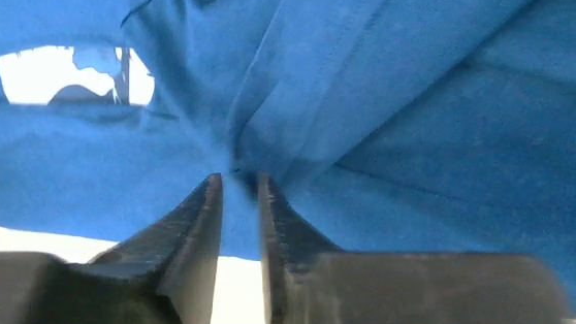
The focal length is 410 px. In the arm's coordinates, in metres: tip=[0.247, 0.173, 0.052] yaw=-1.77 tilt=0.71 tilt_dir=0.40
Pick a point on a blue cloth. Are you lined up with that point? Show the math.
Blue cloth: at (365, 46)
Spot straight below the gripper: (265, 164)
Offset right in the picture ≈ 0.038 m
Offset up in the picture ≈ 0.050 m
Picture right, in the arm's axes = (cos(yaw), sin(yaw)) = (cos(-1.77), sin(-1.77)) = (-0.198, -0.980)
Picture up, in the arm's axes = (-sin(yaw), cos(yaw)) = (0.980, -0.198)
Move = offset right * picture right + offset up * picture up = 0.038 * (-0.198, -0.980) + 0.050 * (0.980, -0.198) = (0.041, -0.047) m
Goal = tip + move = (0.247, 0.173) + (0.041, -0.047) = (0.288, 0.126) m
Length of the move = sqrt(0.041^2 + (-0.047)^2) = 0.062 m
Lined up (within 0.02 m)? 0.062 >= 0.02, so no
